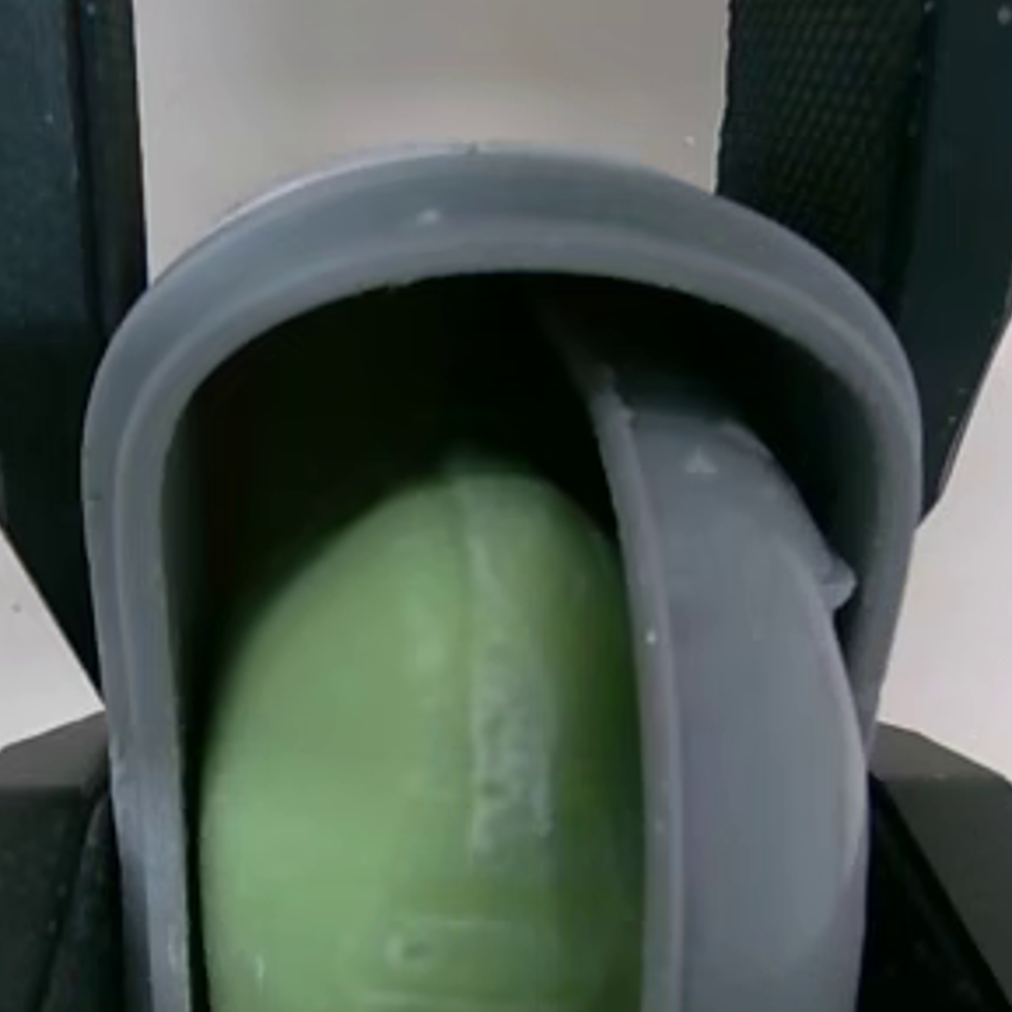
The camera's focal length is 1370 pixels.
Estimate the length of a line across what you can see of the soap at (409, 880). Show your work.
True size ≈ 2.1 cm
Edges: (199, 889), (640, 872)
Size in pixels = sqrt((640 - 199)^2 + (889 - 872)^2) = 441 px
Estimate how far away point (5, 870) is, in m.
0.07
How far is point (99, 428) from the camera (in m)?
0.07
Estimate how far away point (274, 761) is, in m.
0.06
